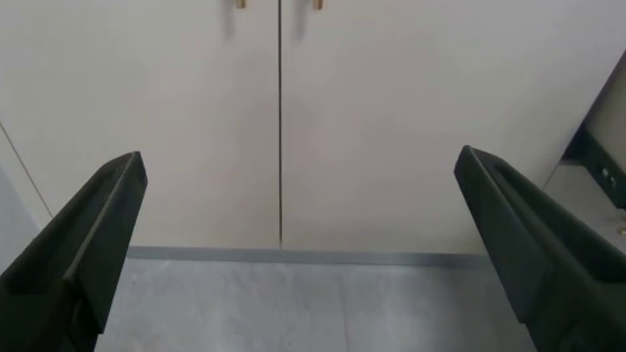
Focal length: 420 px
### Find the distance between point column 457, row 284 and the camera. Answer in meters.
roughly 0.842m

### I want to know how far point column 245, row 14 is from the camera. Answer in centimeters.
roughly 46.2cm

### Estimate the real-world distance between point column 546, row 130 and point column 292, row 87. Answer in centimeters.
roughly 34.3cm

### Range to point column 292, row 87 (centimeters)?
roughly 52.7cm

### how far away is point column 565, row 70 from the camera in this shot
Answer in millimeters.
roughly 528mm

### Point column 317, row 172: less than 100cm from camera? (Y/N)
Y

